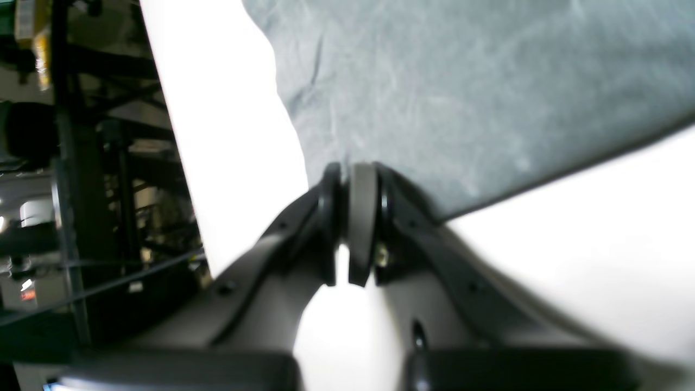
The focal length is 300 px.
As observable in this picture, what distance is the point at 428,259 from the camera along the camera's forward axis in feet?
0.239

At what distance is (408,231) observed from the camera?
0.084 metres

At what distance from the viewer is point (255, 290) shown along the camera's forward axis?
64 millimetres

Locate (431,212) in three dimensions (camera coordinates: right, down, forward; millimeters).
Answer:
(29, 5, 109)

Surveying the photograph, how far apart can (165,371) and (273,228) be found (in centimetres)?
4.8

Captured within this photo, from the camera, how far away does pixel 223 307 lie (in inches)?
2.32

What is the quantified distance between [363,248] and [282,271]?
0.028 m

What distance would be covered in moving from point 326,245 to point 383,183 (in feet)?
0.093

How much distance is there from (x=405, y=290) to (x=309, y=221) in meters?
0.035

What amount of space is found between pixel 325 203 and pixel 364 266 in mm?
24

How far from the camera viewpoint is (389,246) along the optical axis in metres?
0.095

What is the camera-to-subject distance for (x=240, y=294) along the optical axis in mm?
62

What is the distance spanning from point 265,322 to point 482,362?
0.157 ft

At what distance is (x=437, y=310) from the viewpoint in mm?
68

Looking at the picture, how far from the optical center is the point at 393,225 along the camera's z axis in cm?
8.9

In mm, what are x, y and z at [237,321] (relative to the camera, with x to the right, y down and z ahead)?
(-22, 24, 57)

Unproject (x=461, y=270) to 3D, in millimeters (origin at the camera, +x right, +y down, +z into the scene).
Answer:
(25, 17, 69)

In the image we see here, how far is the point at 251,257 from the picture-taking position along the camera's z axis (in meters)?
0.073
